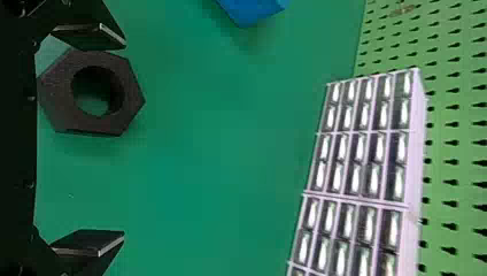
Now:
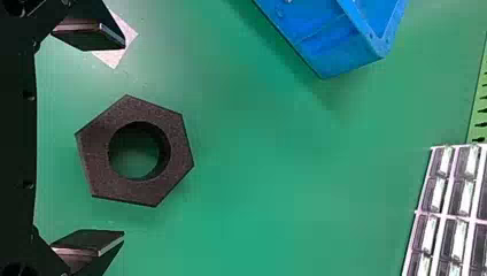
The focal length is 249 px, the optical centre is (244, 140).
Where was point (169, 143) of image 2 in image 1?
[121, 84]
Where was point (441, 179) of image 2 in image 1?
[333, 108]
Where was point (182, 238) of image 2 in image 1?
[140, 165]
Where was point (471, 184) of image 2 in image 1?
[350, 108]
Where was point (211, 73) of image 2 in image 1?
[143, 22]
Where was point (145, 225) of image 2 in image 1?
[107, 158]
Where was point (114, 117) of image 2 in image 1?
[69, 62]
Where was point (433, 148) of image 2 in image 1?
[328, 85]
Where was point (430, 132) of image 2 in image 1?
[326, 72]
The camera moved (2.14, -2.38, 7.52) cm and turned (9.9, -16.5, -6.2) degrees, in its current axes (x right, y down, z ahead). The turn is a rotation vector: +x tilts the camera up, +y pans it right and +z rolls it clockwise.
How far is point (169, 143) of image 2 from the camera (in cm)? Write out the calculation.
Same point in image 1: (121, 84)
Lens distortion: small
With the camera's turn undone = (121, 84) rotated by (-9.9, 16.5, 6.2) degrees = (207, 123)
Shift in x = 207 - 169 = 38 px
Pixels from centre = 207 - 244 = -37 px
Depth = (focal length * move right - pixels from centre * move ahead) / shift = (249 * 2.14 - (-37) * 7.52) / 38 = (532.86 - (-278.24)) / 38 = 811.1 / 38 = 21.3 cm
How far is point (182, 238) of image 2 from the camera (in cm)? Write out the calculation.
Same point in image 1: (140, 165)
Lens distortion: small
With the camera's turn undone = (140, 165) rotated by (-9.9, 16.5, 6.2) degrees = (211, 199)
Shift in y = 199 - 238 = -39 px
Pixels from centre = 199 - 140 = 59 px
Depth = (focal length * move down - pixels from centre * move ahead) / shift = (249 * (-2.38) - 59 * 7.52) / (-39) = (-592.62 - 443.68) / (-39) = -1036.3 / (-39) = 26.6 cm
